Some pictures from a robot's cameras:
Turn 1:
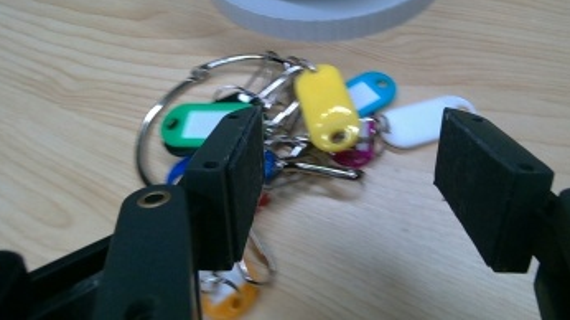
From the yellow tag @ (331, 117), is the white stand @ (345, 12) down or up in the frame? up
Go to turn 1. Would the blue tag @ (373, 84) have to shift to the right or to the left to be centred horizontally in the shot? left
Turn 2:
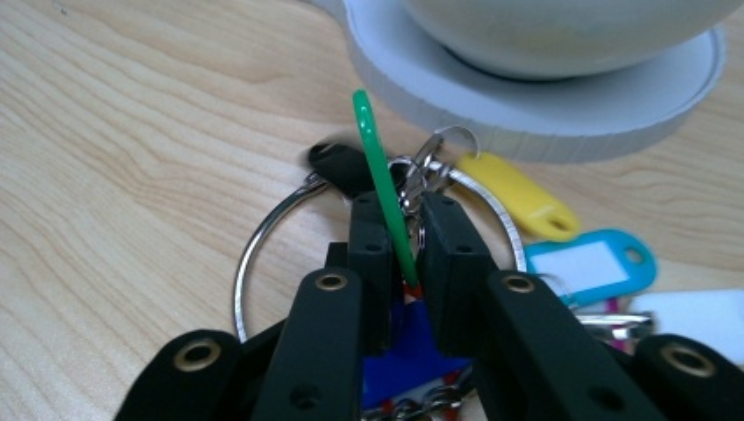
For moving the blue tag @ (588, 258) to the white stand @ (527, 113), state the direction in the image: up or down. up
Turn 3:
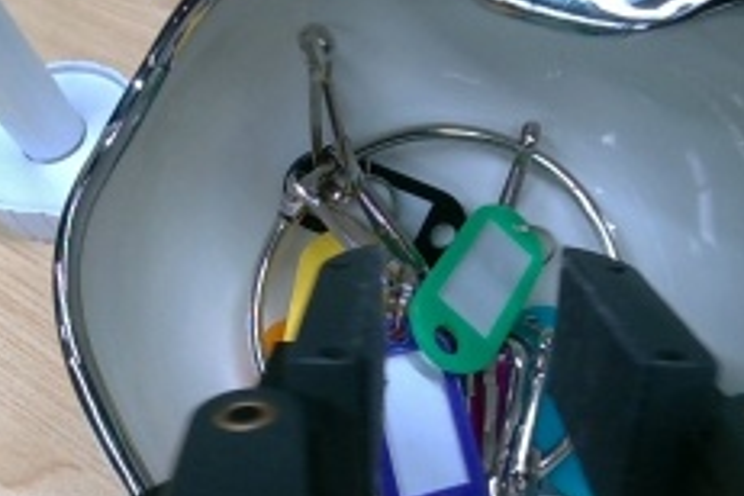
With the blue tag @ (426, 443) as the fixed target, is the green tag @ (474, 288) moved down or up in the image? down
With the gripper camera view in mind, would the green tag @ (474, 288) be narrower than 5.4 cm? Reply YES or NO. YES
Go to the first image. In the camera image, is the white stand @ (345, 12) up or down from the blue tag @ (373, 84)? up
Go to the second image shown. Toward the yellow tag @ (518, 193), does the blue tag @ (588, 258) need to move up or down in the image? up
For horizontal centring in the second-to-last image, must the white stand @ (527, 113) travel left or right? left
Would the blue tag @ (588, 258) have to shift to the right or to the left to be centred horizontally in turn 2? left
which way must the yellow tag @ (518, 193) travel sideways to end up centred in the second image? left
